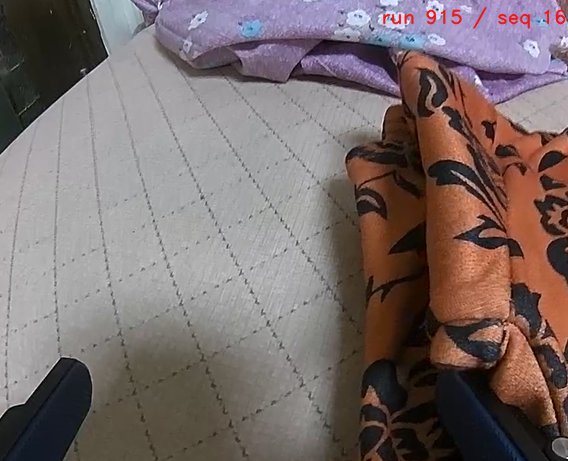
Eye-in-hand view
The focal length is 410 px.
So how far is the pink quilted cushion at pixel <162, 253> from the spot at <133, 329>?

Roughly 5.2 cm in a straight line.

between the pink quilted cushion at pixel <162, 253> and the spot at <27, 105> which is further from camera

The more distant is the spot at <27, 105>.

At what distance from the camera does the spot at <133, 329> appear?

Its depth is about 19.2 cm.

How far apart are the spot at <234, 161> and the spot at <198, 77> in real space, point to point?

Best guess: 16.7 cm.

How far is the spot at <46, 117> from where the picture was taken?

The camera is 40.6 cm from the spot at <46, 117>.

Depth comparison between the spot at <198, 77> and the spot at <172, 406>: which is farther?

The more distant is the spot at <198, 77>.

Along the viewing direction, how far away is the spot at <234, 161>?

Roughly 28.7 cm from the viewpoint.

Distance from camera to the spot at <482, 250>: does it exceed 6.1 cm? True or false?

True

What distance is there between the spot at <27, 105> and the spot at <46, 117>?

It comes to 44.2 cm.

